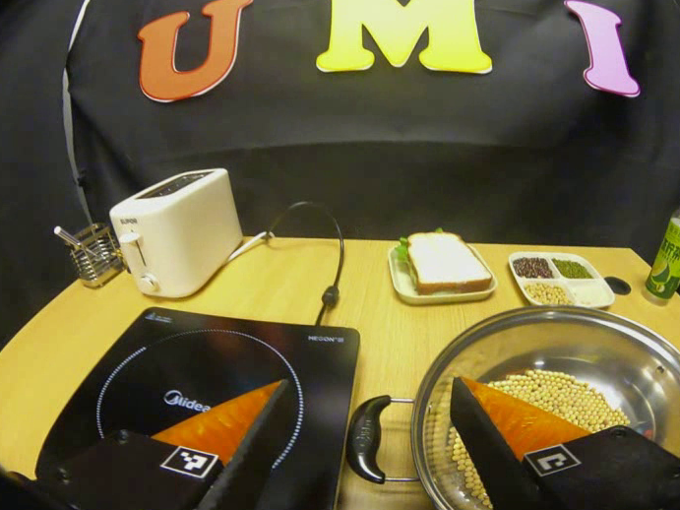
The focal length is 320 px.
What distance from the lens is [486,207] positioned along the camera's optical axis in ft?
1.93

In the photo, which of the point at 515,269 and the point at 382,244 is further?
the point at 382,244

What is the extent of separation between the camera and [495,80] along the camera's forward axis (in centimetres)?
46.1

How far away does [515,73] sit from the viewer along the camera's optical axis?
1.448 feet

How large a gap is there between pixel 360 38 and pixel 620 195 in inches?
25.72

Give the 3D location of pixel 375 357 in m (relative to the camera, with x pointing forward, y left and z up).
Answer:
(0.316, -0.036, -0.124)

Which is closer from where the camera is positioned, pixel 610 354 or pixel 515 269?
pixel 610 354

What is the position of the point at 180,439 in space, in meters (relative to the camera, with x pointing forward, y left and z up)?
(0.087, 0.063, -0.077)

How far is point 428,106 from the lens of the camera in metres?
0.51

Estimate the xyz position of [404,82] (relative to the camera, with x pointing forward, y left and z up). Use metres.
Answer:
(0.497, -0.111, 0.368)

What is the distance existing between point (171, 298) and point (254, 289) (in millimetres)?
135

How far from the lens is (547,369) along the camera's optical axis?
240 mm

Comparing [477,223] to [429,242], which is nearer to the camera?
[429,242]

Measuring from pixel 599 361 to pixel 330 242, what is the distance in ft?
1.56

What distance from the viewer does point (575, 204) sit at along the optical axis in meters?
0.52

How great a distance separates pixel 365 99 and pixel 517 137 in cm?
30.9

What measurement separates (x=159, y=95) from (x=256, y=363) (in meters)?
0.68

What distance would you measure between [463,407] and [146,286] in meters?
0.45

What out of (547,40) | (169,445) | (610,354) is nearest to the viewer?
(169,445)

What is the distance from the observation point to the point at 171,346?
0.902ft

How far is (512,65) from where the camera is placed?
0.43m

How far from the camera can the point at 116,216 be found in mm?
353

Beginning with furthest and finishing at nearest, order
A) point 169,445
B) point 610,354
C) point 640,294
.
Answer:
point 640,294 > point 610,354 > point 169,445
